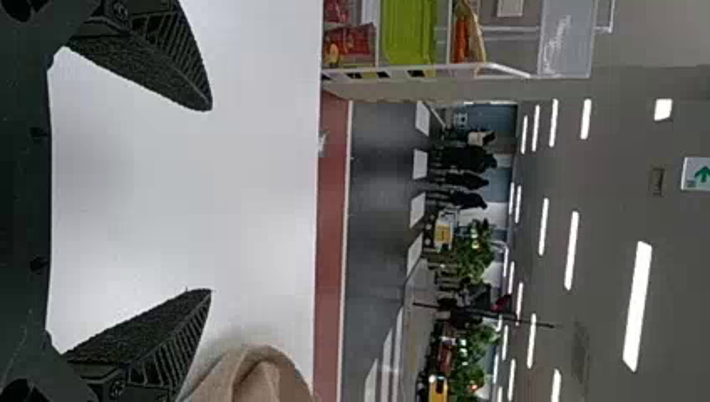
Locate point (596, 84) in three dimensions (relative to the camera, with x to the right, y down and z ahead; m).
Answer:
(1.381, -0.657, 2.052)

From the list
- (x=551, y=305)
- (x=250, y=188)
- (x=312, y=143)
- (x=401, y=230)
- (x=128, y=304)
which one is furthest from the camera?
(x=551, y=305)

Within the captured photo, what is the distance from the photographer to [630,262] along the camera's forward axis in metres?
3.84

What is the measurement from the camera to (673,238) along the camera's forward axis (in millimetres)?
3063

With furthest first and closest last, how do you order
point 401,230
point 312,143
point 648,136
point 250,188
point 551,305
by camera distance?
point 551,305
point 401,230
point 648,136
point 312,143
point 250,188

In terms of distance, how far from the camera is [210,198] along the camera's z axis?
339mm

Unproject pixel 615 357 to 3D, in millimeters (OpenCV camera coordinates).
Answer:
(2887, 1756, 3981)

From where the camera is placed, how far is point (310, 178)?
547 millimetres

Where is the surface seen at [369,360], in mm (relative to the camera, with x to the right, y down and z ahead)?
(171, 1977, 4424)

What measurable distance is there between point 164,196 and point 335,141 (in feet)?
8.76

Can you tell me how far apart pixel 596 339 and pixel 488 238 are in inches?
201.68

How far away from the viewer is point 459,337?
11.55 meters

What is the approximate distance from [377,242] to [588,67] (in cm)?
325.6

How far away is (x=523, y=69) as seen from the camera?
1896 millimetres

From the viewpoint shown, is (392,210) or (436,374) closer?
(392,210)

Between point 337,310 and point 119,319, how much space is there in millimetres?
3088

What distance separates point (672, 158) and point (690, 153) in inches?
10.29

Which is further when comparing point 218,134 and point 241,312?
point 241,312

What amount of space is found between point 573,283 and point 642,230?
2.40 metres

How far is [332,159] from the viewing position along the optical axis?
2914 millimetres

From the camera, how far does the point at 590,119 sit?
18.284ft

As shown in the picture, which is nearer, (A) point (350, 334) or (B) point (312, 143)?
(B) point (312, 143)

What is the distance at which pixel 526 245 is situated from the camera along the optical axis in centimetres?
1010.7
